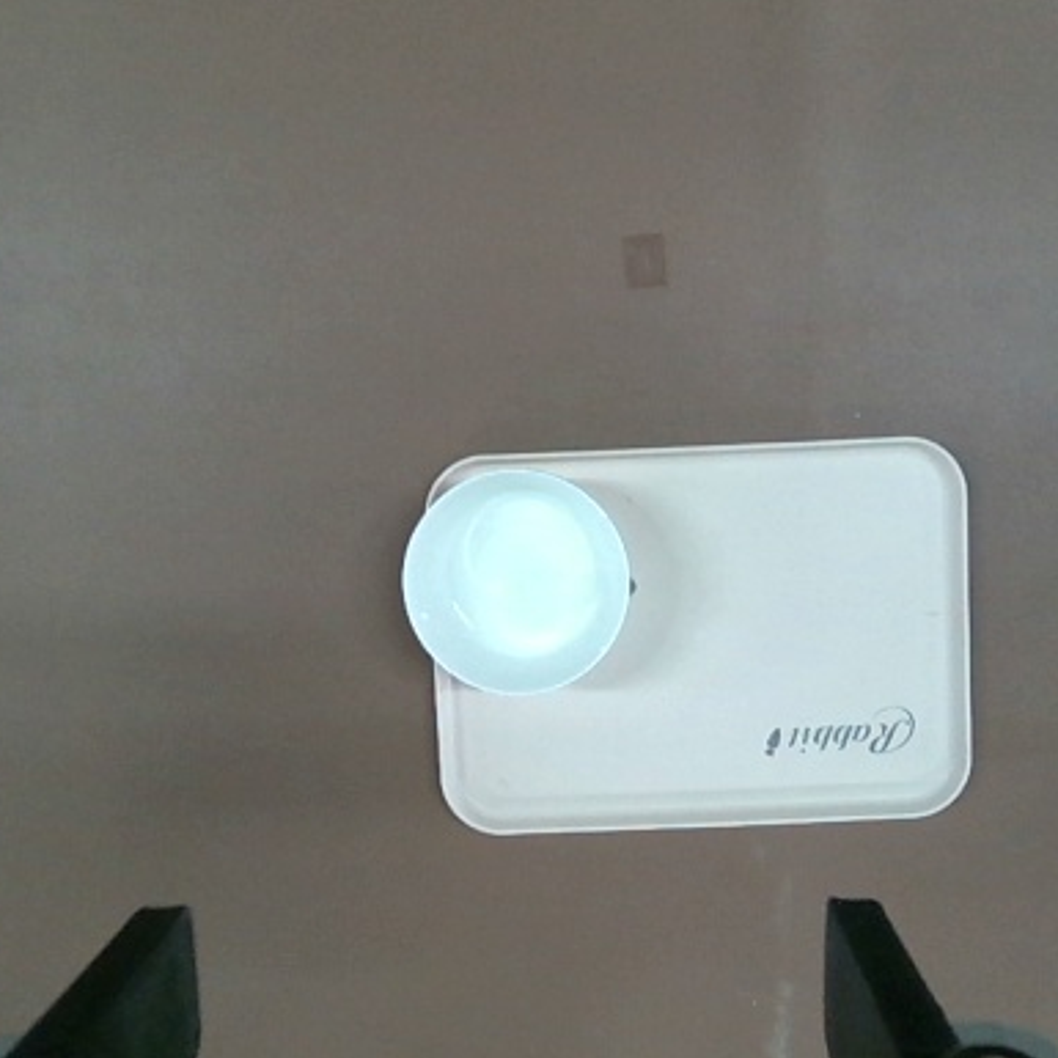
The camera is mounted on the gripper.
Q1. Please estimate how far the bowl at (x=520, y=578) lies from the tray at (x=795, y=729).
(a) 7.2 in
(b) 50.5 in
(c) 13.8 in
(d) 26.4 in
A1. (a)

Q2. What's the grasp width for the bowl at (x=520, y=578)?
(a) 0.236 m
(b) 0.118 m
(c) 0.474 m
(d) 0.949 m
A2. (b)

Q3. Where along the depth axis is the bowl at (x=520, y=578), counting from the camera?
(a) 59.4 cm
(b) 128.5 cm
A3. (a)

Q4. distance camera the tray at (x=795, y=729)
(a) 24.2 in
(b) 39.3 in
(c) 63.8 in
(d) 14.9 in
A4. (a)

